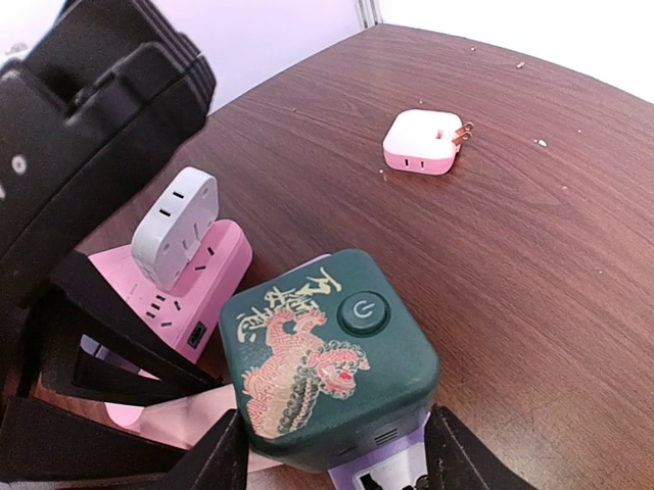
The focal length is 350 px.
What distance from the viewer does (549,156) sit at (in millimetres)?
236

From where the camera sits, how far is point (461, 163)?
25.3 centimetres

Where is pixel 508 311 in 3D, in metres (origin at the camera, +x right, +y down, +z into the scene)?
(0.098, 0.039, 0.174)

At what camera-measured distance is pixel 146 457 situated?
0.071 meters

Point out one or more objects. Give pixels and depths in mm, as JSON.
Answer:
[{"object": "white adapter", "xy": [176, 230], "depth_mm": 168}, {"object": "pink power strip", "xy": [220, 265], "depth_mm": 208}]

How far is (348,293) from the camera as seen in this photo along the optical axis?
0.329 ft

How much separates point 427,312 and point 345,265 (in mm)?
99

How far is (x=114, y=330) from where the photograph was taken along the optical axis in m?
0.090

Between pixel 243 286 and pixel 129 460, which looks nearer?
pixel 129 460

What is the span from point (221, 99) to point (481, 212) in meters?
0.369

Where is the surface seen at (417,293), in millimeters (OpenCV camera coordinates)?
(49, 29, 196)

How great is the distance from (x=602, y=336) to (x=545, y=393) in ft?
0.162

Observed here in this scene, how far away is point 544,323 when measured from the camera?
163 millimetres

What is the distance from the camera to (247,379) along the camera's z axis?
0.287ft

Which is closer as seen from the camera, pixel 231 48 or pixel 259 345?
pixel 259 345

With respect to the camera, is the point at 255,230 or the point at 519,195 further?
the point at 255,230

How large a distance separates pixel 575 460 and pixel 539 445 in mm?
23

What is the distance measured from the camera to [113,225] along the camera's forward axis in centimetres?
32.5
